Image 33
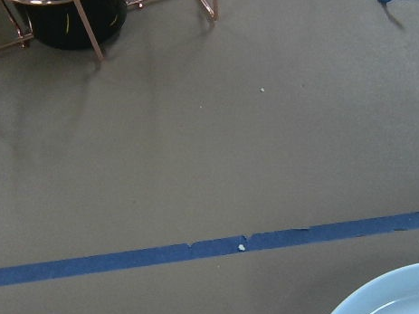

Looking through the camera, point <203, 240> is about 23.7 centimetres away.
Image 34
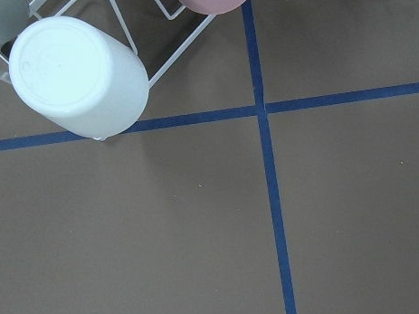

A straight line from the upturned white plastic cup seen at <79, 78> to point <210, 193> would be 19.0 centimetres long.
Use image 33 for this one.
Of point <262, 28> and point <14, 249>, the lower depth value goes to point <14, 249>.
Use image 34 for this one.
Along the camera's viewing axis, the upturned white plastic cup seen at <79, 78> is 23.9 centimetres out.
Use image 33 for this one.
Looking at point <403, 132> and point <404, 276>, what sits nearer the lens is point <404, 276>.
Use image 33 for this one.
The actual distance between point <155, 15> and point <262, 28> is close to 8.0 centimetres.
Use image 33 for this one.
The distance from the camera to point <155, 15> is 31.9 centimetres.
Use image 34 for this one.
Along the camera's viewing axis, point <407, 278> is 38.7 centimetres out.
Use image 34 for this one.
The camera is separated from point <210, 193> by 39.6 centimetres.
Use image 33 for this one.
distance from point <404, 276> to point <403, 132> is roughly 10.0 centimetres
